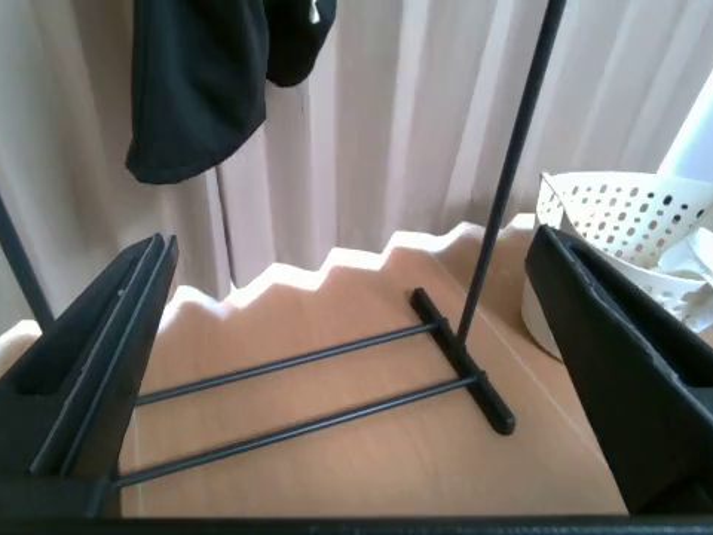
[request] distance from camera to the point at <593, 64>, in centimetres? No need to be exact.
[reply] 123 cm
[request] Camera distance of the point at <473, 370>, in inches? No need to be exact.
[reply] 41 in
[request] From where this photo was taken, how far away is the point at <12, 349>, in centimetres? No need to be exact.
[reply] 104 cm
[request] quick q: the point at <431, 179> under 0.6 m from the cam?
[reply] no
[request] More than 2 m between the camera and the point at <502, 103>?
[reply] no
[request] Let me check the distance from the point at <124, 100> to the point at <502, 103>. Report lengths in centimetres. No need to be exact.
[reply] 86 cm
